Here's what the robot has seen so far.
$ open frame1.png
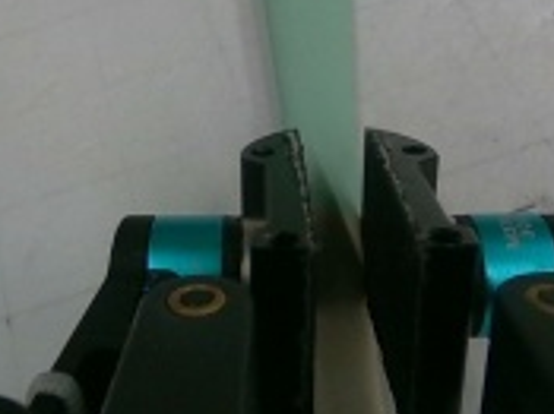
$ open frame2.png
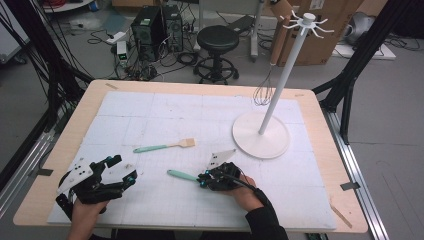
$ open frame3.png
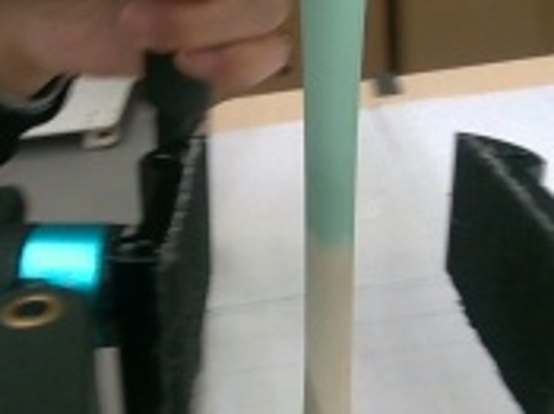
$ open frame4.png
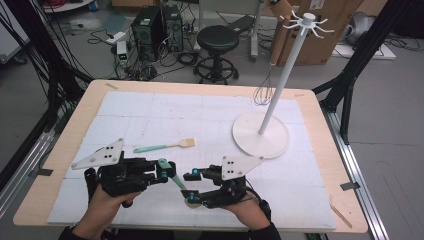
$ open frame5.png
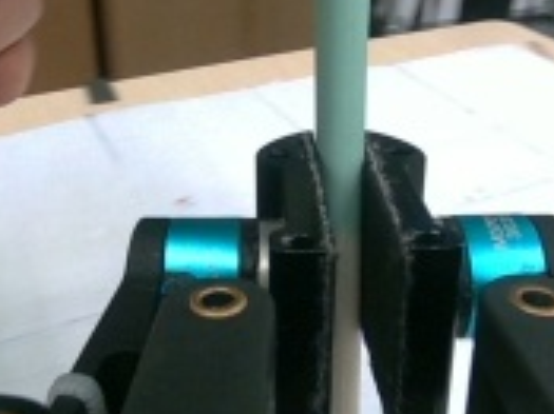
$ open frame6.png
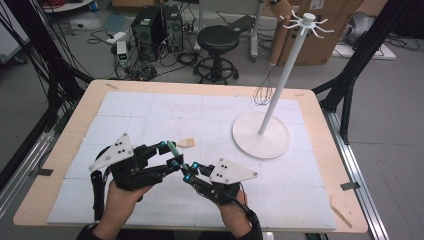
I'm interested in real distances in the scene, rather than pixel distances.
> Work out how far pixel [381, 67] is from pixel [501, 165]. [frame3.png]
1.895 m.
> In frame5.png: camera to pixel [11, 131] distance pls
0.463 m.
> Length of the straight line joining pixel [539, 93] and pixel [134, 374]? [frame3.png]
0.483 m.
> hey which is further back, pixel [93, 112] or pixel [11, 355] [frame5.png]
Pixel [93, 112].
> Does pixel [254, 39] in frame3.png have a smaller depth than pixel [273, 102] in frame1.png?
No.
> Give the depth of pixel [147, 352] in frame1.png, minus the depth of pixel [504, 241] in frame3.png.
-0.031 m.
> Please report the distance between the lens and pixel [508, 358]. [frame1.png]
0.068 m.
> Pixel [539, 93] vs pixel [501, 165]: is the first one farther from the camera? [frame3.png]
Yes.
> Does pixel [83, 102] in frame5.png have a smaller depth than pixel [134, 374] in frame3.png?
No.
